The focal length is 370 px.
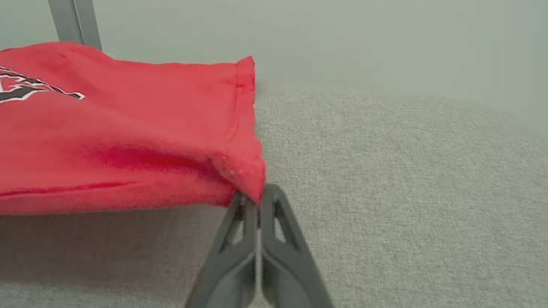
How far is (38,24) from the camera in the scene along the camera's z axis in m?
0.623

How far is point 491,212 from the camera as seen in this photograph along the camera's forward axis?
0.245 metres

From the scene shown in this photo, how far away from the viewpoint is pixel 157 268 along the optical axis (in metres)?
0.176

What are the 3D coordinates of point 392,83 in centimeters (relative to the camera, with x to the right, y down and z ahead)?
(21.9, -13.0, 71.1)

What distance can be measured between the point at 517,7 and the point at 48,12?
78.5cm

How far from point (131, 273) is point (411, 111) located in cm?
28.0

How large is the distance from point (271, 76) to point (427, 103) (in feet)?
1.205

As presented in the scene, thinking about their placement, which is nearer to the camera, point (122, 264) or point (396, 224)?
point (122, 264)

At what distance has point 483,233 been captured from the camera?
0.747 ft

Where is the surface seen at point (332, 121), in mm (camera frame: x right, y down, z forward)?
(48, -26, 312)

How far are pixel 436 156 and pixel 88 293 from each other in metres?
0.250

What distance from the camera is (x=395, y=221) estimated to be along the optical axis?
0.225m

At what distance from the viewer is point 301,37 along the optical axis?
25.74 inches

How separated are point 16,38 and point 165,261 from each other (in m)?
0.668

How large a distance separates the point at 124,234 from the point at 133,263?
20mm

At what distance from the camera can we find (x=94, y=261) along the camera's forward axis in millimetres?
174

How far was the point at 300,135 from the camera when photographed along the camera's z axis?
288mm

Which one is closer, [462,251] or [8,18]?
[462,251]

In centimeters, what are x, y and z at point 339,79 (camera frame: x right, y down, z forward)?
(12.0, -13.7, 70.1)

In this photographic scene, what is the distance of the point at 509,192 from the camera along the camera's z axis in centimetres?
26.5

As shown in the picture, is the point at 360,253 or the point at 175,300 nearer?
the point at 175,300

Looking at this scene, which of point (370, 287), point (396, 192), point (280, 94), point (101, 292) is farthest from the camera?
point (280, 94)

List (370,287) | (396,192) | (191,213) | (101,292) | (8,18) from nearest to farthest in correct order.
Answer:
(101,292) < (370,287) < (191,213) < (396,192) < (8,18)
